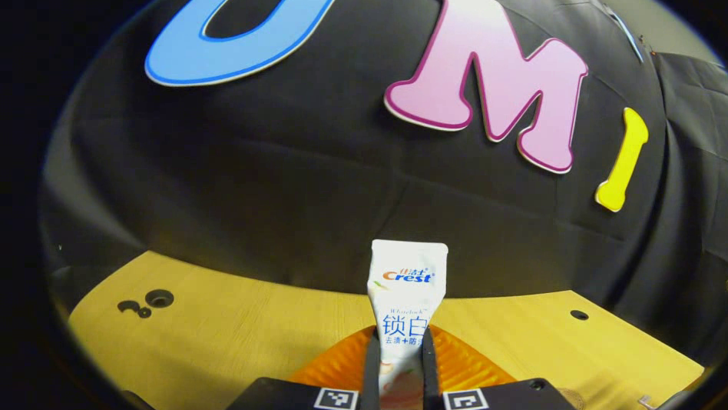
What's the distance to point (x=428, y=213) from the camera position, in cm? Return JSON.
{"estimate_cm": 34.3}

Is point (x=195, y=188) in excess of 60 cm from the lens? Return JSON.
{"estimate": false}

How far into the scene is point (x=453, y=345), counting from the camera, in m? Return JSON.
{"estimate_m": 0.098}

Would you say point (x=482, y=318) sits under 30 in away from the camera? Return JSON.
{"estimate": true}

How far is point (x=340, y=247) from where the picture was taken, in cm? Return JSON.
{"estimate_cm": 35.9}

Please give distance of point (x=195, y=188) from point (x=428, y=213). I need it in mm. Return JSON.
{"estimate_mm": 347}

